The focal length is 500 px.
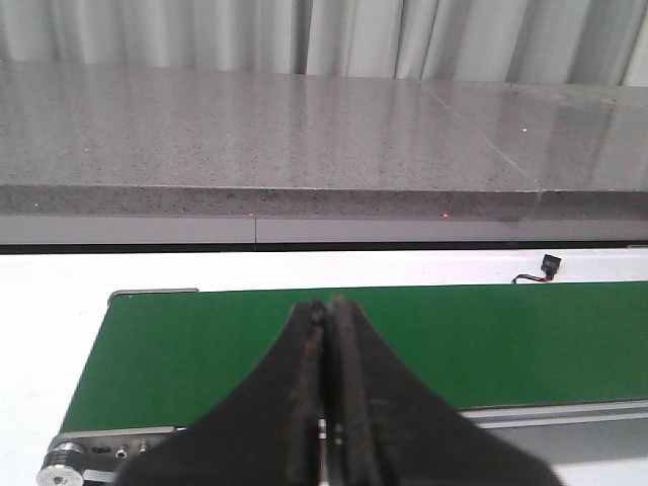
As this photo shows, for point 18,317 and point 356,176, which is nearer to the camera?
point 18,317

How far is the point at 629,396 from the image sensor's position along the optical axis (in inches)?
15.10

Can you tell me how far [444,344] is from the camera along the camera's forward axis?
42.5 centimetres

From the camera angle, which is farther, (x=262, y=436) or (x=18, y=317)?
(x=18, y=317)

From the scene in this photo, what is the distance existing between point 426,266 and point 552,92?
75.9 centimetres

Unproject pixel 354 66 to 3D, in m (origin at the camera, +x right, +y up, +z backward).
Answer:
(0.073, 0.373, -1.201)

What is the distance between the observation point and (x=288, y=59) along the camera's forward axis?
117.3 cm

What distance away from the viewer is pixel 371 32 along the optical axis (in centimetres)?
116.3

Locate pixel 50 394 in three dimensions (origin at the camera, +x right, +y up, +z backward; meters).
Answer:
(-0.241, -0.152, -0.439)

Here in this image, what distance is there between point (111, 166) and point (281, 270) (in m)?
0.254

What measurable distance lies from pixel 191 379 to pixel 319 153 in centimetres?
42.3

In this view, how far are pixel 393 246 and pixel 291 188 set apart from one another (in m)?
0.173

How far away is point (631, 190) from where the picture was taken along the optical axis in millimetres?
671

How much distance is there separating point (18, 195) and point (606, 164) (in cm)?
80.3

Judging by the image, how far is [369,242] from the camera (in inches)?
26.93

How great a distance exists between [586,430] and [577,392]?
8.0 centimetres

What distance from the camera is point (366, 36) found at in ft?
3.829

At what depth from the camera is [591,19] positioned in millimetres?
1233

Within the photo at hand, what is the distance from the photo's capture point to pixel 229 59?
1162mm

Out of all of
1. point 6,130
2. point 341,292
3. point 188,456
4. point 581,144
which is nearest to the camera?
point 188,456

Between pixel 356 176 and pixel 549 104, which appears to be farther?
pixel 549 104

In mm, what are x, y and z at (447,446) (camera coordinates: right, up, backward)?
(15, -27, -61)

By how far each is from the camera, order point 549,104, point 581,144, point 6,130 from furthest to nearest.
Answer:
point 549,104 > point 581,144 > point 6,130
